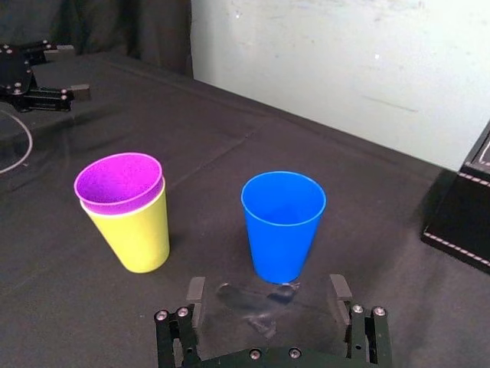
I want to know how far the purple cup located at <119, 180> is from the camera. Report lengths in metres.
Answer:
About 0.257 m
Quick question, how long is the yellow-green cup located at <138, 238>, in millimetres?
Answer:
About 101 mm
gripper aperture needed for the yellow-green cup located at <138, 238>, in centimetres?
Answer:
About 5.9 cm
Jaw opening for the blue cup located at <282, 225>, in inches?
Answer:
About 2.2 in
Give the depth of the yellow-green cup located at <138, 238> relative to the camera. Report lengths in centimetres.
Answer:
About 23.5 cm
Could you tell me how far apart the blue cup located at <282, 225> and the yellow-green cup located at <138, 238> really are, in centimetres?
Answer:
About 11.4 cm
